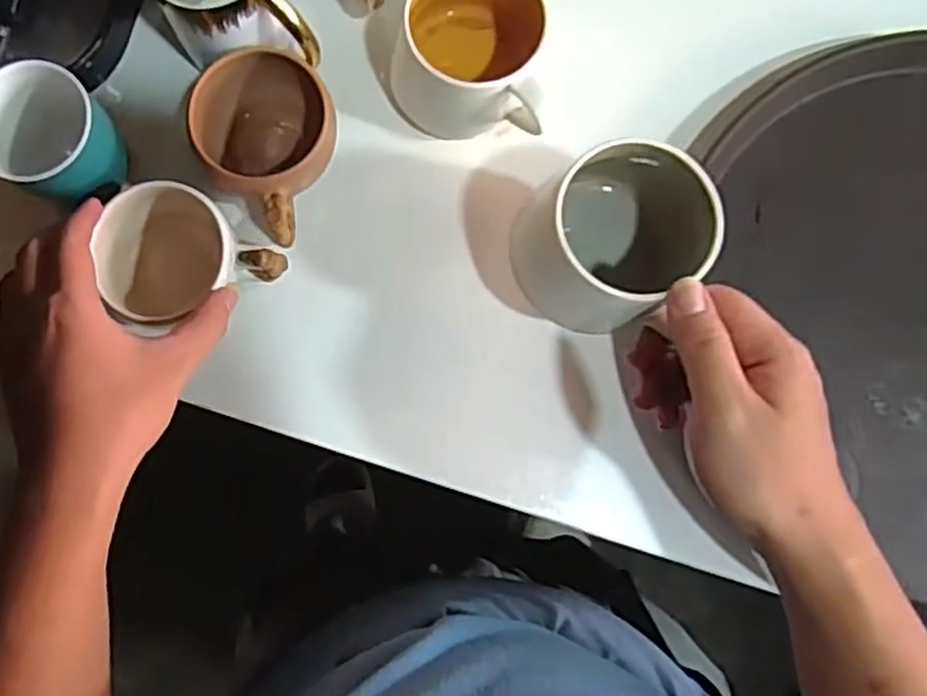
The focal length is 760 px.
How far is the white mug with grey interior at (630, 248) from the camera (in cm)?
38.1
